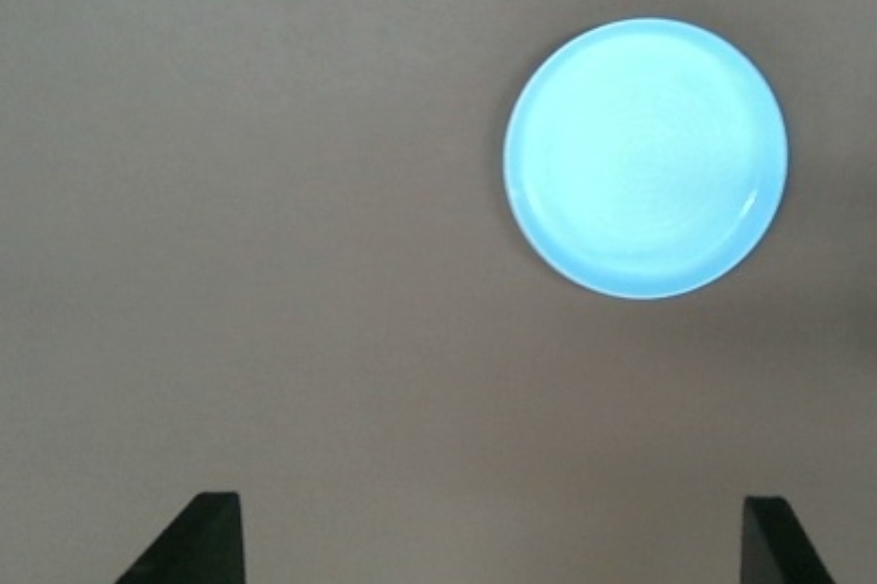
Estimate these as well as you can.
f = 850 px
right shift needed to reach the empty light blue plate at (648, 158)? Yes
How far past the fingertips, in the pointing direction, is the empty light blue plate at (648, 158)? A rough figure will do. 17 inches ahead.
